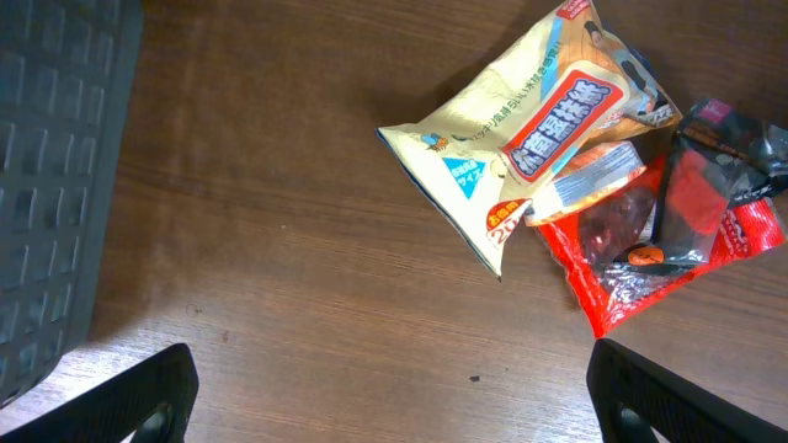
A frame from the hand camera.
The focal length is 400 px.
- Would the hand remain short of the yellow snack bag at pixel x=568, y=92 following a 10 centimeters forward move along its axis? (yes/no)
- yes
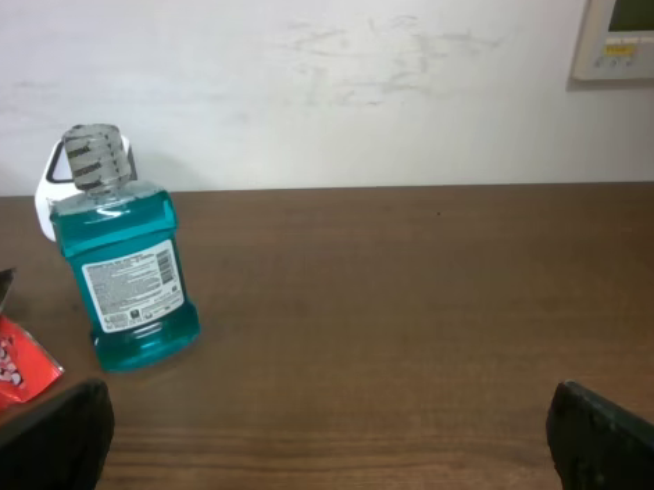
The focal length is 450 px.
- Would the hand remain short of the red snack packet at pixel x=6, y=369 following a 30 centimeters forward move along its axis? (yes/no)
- no
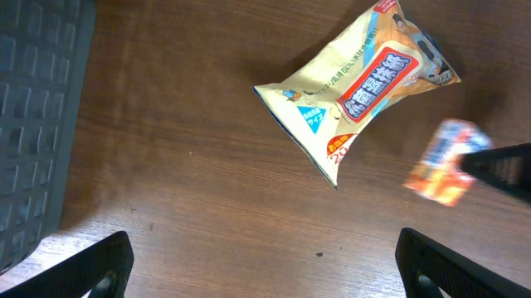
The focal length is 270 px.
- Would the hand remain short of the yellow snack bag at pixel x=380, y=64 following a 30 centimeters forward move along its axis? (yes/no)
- no
